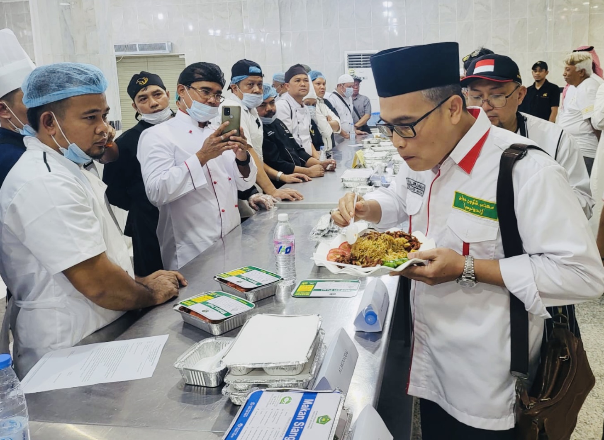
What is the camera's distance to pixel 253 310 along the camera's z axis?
1.75 m

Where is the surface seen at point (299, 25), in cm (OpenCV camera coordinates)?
(-5, -371, 958)

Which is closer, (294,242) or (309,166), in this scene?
(294,242)

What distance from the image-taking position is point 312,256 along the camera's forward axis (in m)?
2.30

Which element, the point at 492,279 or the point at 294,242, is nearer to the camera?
the point at 492,279

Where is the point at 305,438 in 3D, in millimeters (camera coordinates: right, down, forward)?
(6, 412, 945)

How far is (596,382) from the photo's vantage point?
111 inches

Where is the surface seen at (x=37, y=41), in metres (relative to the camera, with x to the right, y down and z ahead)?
(-2.27, -1.53, 4.30)

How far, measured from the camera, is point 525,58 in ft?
29.4

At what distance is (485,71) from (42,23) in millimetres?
3758

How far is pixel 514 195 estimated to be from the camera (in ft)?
4.33

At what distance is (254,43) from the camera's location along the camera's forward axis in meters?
9.38

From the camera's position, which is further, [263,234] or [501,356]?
[263,234]

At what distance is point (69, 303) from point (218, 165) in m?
1.39

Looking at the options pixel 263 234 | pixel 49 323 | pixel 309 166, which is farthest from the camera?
pixel 309 166

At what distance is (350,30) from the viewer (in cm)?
952

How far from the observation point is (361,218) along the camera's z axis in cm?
184

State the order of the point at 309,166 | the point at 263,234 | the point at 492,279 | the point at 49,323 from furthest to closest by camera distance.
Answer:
1. the point at 309,166
2. the point at 263,234
3. the point at 49,323
4. the point at 492,279

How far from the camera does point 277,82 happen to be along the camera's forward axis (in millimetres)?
6645

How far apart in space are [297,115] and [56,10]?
7.68 feet

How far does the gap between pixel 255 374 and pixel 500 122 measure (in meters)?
1.77

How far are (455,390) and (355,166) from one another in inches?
120

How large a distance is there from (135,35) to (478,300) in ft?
32.2
